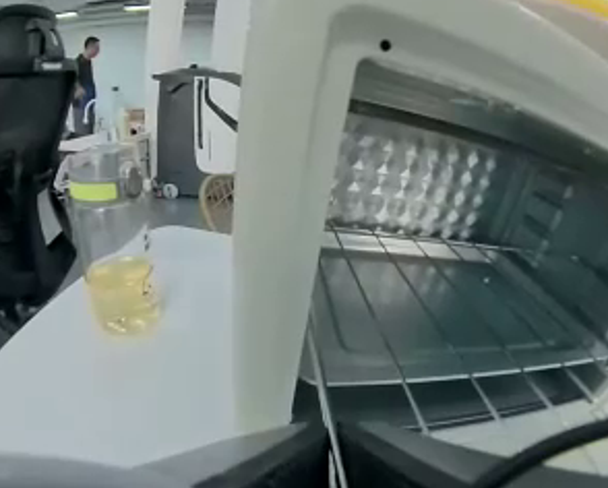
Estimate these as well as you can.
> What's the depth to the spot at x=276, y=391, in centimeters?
12.9 cm.
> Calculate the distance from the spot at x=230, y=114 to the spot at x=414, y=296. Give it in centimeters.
272.0 cm.
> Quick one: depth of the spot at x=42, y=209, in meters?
0.794 m.
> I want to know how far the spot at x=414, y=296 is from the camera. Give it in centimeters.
27.4 cm.
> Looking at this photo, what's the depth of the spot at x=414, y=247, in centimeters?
36.6 cm.
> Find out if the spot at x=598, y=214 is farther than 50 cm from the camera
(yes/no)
No.
